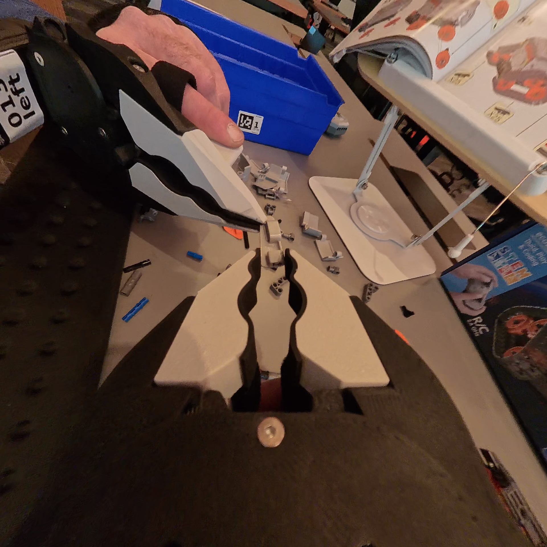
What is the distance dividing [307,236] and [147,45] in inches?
9.29

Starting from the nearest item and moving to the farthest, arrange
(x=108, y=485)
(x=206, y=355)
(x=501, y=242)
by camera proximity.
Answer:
(x=108, y=485) → (x=206, y=355) → (x=501, y=242)

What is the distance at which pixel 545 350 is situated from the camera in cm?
24.9

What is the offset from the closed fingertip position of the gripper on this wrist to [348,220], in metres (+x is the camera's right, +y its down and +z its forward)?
(0.119, -0.070, 0.216)

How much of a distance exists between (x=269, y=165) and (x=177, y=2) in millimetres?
309

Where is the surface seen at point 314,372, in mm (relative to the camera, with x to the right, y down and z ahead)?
(12, 30, 68)

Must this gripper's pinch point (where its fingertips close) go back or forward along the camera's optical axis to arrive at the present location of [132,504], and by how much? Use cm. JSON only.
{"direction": "back", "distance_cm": 11.3}

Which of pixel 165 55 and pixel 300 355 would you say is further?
pixel 165 55

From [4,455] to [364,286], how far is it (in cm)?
32.6

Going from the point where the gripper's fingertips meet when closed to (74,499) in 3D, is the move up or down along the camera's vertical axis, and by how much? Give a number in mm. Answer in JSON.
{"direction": "down", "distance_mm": 56}

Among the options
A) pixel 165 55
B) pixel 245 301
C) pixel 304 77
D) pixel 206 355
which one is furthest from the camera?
pixel 304 77

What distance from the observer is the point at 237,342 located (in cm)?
7.4

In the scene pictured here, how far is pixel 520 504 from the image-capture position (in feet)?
0.437

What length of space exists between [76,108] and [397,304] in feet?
1.179

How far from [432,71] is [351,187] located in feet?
0.675

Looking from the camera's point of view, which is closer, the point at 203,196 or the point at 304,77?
the point at 203,196

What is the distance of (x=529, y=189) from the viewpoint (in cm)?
20.6

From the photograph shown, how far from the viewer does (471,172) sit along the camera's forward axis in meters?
1.523

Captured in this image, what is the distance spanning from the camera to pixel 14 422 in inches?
4.92

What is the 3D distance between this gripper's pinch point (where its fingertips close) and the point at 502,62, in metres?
0.301

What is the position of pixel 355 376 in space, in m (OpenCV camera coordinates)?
(0.023, 0.029, 0.065)

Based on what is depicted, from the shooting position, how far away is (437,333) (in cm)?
30.1

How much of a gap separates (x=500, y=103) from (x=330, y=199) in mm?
209

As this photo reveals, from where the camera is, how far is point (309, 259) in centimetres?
29.8

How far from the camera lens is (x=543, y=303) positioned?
0.256 meters

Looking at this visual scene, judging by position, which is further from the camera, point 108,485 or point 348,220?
point 348,220

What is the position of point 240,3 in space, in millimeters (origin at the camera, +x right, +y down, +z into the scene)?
(-170, -1397, 1189)
